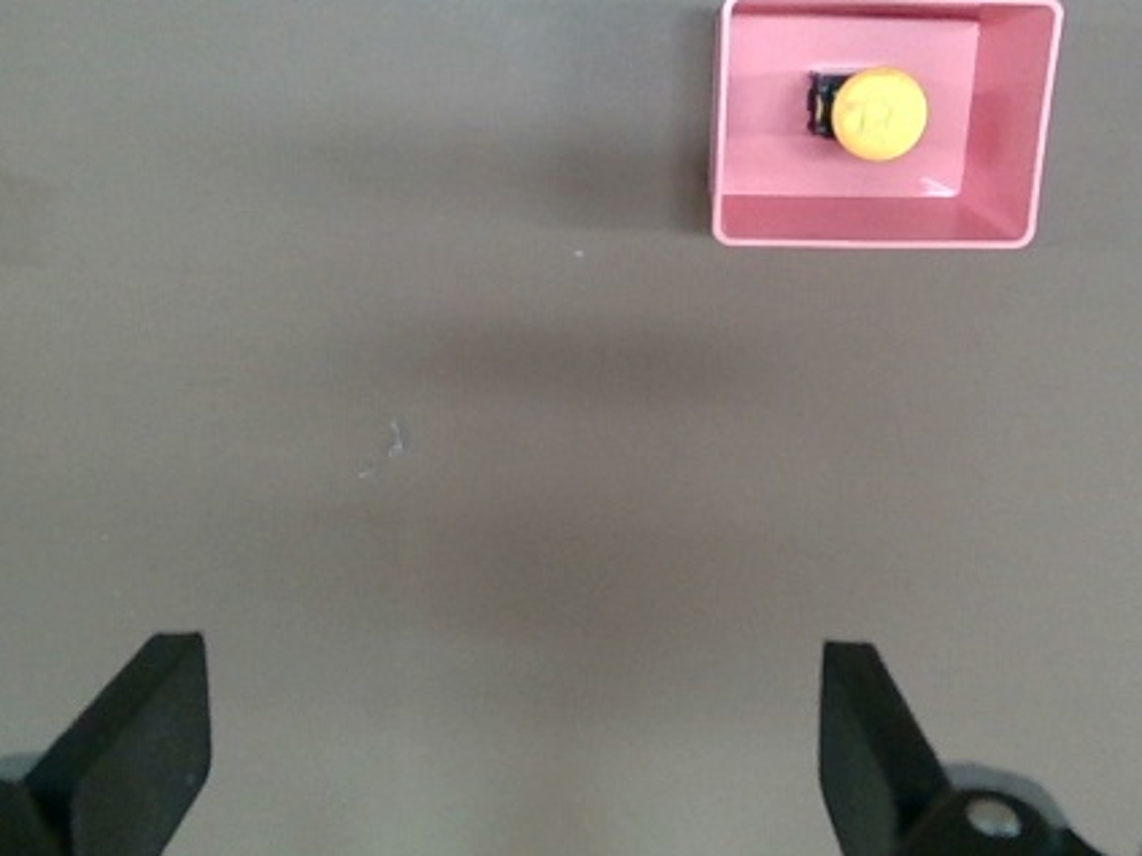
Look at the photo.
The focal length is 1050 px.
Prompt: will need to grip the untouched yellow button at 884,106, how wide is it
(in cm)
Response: 4.0

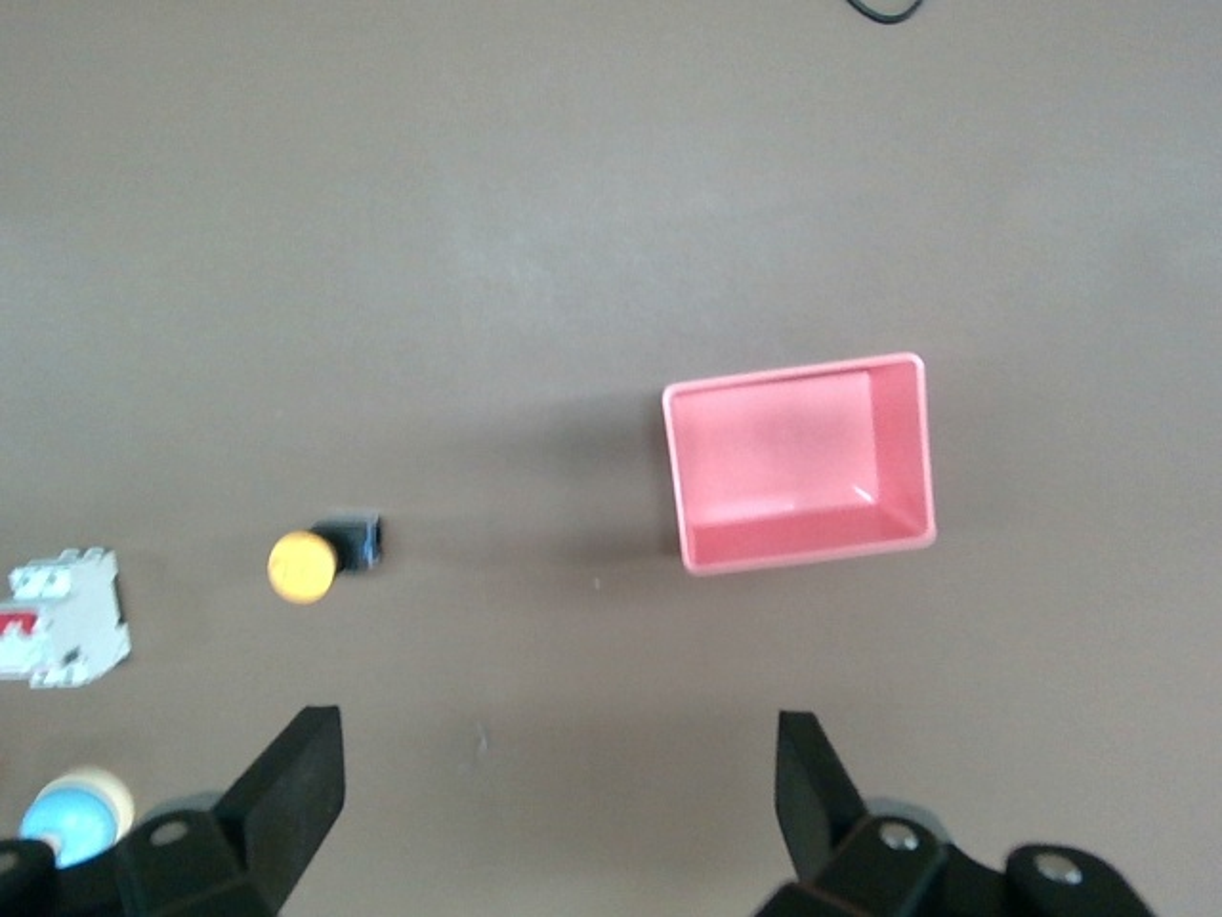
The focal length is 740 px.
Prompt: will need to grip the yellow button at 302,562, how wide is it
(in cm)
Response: 3.8

